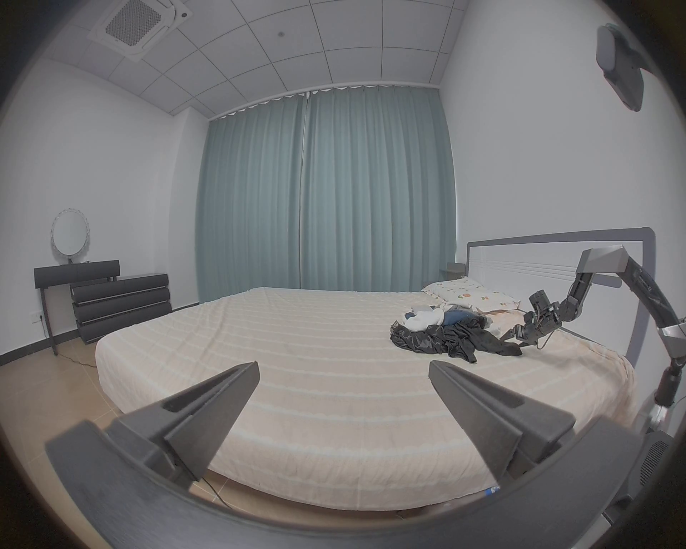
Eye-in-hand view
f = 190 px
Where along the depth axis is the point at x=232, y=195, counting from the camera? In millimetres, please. 2054 millimetres or so.
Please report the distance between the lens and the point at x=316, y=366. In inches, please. Depth: 20.0 inches.
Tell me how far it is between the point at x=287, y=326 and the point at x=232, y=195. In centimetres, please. Roughly 211.8 centimetres in a straight line.
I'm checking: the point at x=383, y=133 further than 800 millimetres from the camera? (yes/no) Yes
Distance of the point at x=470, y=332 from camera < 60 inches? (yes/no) Yes
